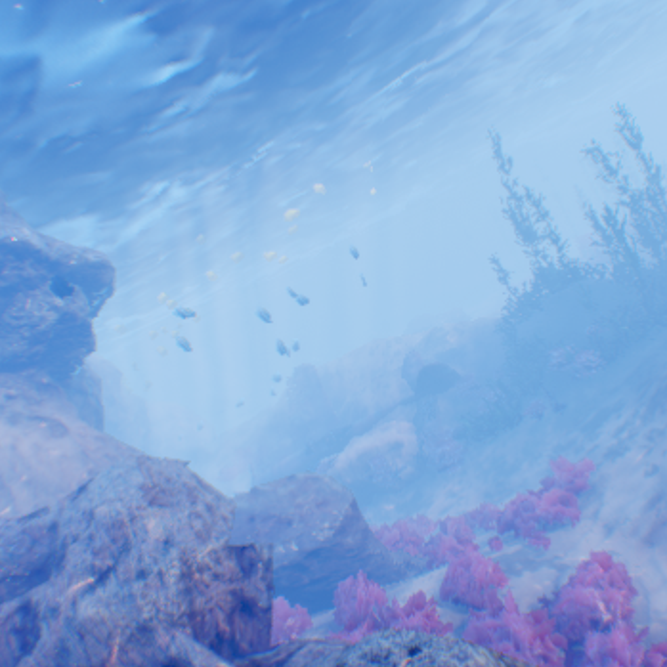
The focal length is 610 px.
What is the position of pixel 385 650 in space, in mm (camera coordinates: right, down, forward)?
(403, 2297, 4473)

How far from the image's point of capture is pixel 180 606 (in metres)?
7.38

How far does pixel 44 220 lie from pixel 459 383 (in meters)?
16.2

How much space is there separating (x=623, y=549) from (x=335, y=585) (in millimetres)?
5113

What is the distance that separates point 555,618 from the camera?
8.78m

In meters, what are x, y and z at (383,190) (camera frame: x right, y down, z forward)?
(4.53, -12.26, 51.76)

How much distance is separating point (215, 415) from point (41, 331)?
181ft

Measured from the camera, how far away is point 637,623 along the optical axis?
28.3ft

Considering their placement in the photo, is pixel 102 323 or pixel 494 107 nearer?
pixel 494 107

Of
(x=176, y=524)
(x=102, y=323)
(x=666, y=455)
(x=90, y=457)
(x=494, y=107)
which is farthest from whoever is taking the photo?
(x=102, y=323)

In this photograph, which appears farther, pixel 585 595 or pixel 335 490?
pixel 335 490

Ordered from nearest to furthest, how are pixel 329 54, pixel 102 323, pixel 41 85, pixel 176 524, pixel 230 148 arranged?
pixel 176 524, pixel 41 85, pixel 329 54, pixel 230 148, pixel 102 323

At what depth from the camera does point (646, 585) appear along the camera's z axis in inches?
361

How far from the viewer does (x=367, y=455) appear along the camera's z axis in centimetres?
2340

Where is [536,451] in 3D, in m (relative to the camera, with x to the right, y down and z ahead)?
(6.52, 3.76, 18.92)

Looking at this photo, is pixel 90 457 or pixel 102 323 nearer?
pixel 90 457

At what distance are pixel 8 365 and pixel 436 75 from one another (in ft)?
66.0

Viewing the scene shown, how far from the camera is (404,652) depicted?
14.1 ft

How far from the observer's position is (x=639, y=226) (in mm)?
21533

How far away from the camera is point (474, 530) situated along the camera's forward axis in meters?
15.9

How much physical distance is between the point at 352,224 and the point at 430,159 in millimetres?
18069

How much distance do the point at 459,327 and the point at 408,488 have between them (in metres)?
9.08

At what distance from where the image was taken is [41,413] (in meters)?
14.9
